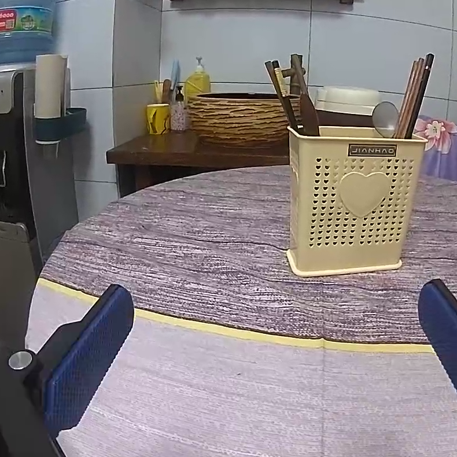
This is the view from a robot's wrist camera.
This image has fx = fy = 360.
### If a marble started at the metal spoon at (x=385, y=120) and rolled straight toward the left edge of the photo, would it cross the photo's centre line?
Yes.

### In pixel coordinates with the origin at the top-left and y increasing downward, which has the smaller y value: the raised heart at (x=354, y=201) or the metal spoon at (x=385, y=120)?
The metal spoon.

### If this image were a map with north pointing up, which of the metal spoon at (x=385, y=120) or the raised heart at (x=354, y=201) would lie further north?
The metal spoon.

